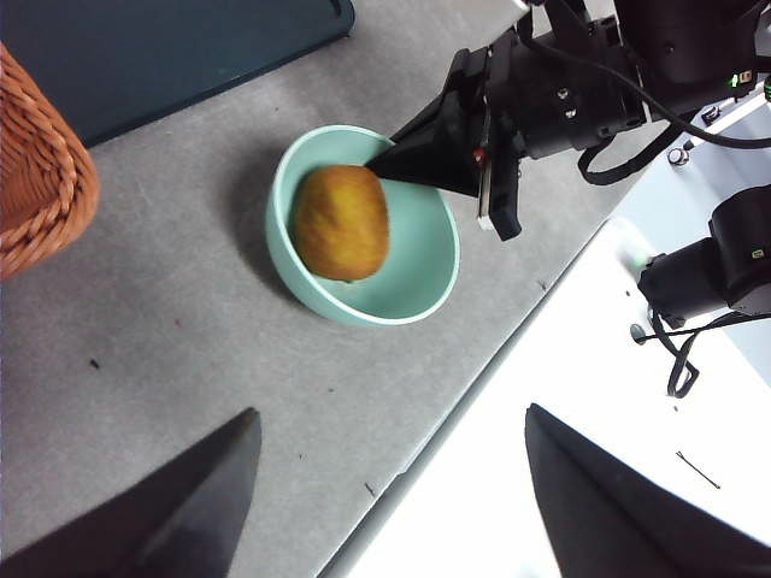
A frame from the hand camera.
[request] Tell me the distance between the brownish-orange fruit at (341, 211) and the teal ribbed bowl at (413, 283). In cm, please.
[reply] Around 6.4cm, point to point.
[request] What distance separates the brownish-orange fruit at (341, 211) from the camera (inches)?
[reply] Estimated at 12.1in.
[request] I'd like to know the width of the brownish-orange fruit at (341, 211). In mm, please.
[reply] Just about 54mm.
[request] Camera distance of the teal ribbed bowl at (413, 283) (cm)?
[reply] 33.4cm, roughly.
